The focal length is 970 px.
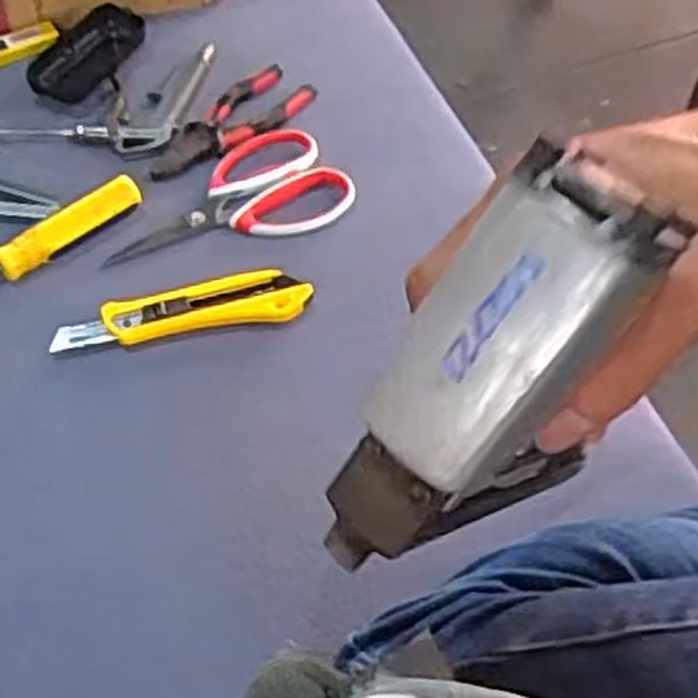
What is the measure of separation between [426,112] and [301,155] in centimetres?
11.6

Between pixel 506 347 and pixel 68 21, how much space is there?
2.319 ft

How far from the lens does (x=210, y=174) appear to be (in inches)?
28.88

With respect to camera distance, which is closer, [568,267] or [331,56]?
[568,267]

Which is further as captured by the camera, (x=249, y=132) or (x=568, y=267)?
(x=249, y=132)

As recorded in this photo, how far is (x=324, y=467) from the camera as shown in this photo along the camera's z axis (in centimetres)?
59.7

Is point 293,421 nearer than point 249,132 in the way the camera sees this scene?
Yes

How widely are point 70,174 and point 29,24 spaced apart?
0.596 ft

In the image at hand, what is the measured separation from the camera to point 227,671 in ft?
1.714

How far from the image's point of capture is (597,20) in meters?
2.203

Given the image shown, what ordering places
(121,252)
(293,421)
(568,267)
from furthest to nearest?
(121,252)
(293,421)
(568,267)

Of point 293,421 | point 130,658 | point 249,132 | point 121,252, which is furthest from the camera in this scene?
point 249,132

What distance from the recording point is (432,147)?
0.774 meters

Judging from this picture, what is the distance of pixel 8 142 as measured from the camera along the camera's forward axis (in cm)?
74.0

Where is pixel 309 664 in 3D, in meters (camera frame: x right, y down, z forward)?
(-0.014, 0.112, 0.342)

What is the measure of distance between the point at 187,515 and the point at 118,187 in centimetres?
25.6

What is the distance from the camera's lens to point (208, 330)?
0.645 m

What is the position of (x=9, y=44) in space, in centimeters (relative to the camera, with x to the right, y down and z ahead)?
(-28.9, -25.9, 81.0)

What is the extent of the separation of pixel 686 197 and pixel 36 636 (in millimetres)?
410

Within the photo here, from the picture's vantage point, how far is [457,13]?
218.8 cm

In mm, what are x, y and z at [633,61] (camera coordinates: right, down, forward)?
(573, -583, 2066)

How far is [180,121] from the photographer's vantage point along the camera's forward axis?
0.761m

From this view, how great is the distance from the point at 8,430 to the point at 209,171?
0.854ft
